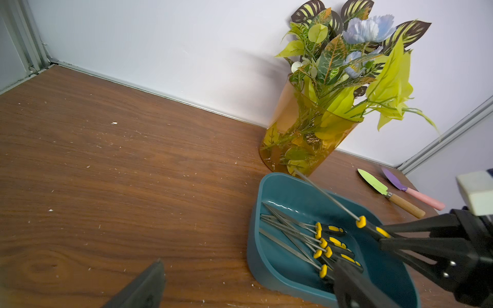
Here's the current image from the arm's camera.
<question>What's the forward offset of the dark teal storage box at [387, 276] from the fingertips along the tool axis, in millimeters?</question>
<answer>about 106 mm</answer>
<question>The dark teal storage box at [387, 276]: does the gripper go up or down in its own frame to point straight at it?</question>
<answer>down</answer>
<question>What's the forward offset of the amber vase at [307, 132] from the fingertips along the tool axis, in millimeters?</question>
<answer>about 262 mm</answer>
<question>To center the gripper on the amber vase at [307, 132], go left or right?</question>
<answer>right</answer>
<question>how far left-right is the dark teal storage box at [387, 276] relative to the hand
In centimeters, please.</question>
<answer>right: 22.1 cm</answer>
